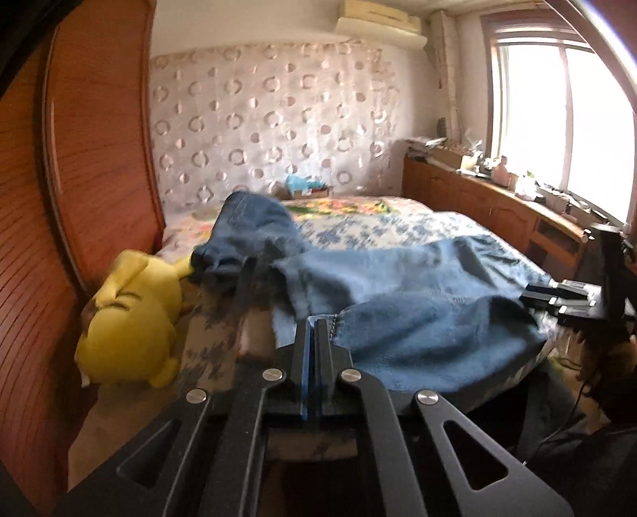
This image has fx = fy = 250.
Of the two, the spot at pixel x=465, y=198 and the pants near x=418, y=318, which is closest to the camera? the pants near x=418, y=318
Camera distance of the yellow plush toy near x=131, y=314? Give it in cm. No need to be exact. 36 cm
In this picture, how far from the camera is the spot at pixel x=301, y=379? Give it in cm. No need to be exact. 8 cm
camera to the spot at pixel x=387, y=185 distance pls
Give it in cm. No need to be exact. 217 cm
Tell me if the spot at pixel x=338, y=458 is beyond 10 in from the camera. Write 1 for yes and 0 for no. 0
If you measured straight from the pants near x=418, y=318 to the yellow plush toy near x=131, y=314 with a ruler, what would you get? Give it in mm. 457 mm
